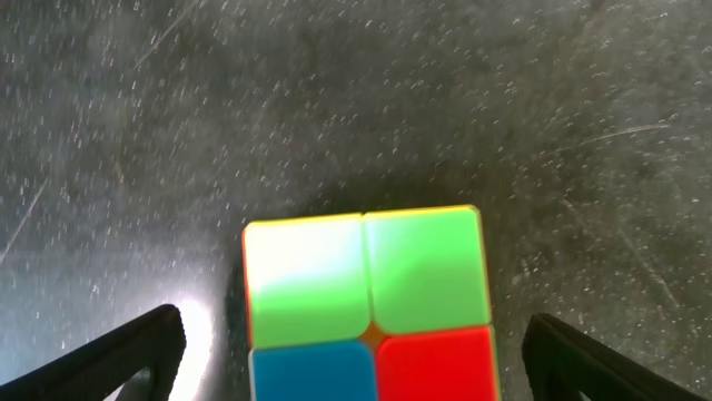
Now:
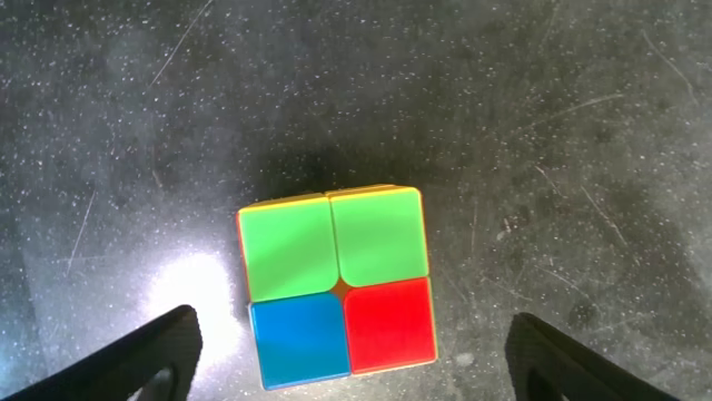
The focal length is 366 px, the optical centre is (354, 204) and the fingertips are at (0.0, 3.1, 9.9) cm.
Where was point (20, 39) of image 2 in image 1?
[5, 15]
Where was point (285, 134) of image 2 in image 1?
[269, 135]
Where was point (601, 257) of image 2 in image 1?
[646, 321]
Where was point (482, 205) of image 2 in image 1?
[495, 240]
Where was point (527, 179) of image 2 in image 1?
[551, 214]
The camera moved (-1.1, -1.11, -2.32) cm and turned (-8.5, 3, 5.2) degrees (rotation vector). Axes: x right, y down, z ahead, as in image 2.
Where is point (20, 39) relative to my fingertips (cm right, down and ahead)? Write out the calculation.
Same point in image 1: (5, 15)
Lens distortion: small
Corrected for the turn = (5, 15) rotated by (8.5, -3, -5.2) degrees = (-90, -34)
Parallax in x = -90 - 20 = -110 px
Pixels from centre = -90 - 354 = -444 px
Depth = (focal length * move right - pixels from centre * move ahead) / parallax = (366 * (-1.1) - (-444) * (-2.32)) / (-110) = (-402.6 - 1030.08) / (-110) = -1432.68 / (-110) = 13.0 cm
Right of the camera = (x - centre x) * depth / focal length = (20 - 354) * 13.0 / 366 = -11.9 cm
Down from the camera = (y - centre y) * depth / focal length = (39 - 204) * 13.0 / 366 = -5.9 cm
Offset = (right, down, depth) - fingertips = (-11.9, -5.9, 13.0) - (0.0, 3.1, 9.9) = (-11.9, -9.0, 3.1) cm
Between the fingers? no
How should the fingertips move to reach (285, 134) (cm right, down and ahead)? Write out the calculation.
Same point in image 1: (269, 135)
Lens distortion: small
Corrected for the turn = (269, 135) rotated by (8.5, -3, -5.2) degrees = (236, 85)
Parallax in x = 236 - 285 = -49 px
Pixels from centre = 236 - 354 = -118 px
Depth = (focal length * move right - pixels from centre * move ahead) / parallax = (366 * (-1.1) - (-118) * (-2.32)) / (-49) = (-402.6 - 273.76) / (-49) = -676.36 / (-49) = 13.8 cm
Right of the camera = (x - centre x) * depth / focal length = (285 - 354) * 13.8 / 366 = -2.6 cm
Down from the camera = (y - centre y) * depth / focal length = (134 - 204) * 13.8 / 366 = -2.6 cm
Offset = (right, down, depth) - fingertips = (-2.6, -2.6, 13.8) - (0.0, 3.1, 9.9) = (-2.6, -5.7, 3.9) cm
Between the fingers? no
